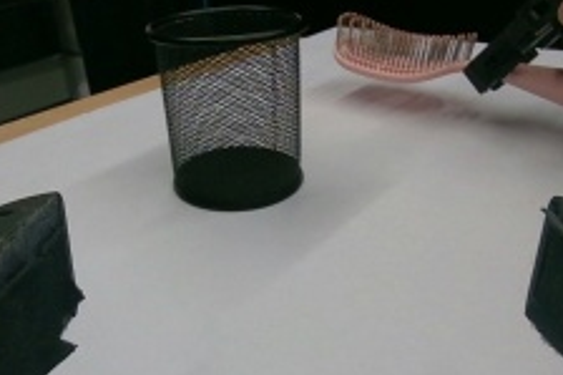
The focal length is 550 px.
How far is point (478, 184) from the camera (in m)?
0.343
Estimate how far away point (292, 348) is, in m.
0.228
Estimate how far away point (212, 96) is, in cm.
28.9
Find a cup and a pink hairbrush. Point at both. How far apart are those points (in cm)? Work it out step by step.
Cup: pixel (229, 49), depth ≈ 27.2 cm
Pink hairbrush: pixel (380, 51), depth ≈ 45.6 cm
Offset across the image ≈ 13.1 cm
Depth offset = 45.6 - 27.2 = 18.4 cm
Distance = sqrt(offset across the image^2 + depth offset^2) = sqrt(13.1^2 + 18.4^2) = 22.6 cm
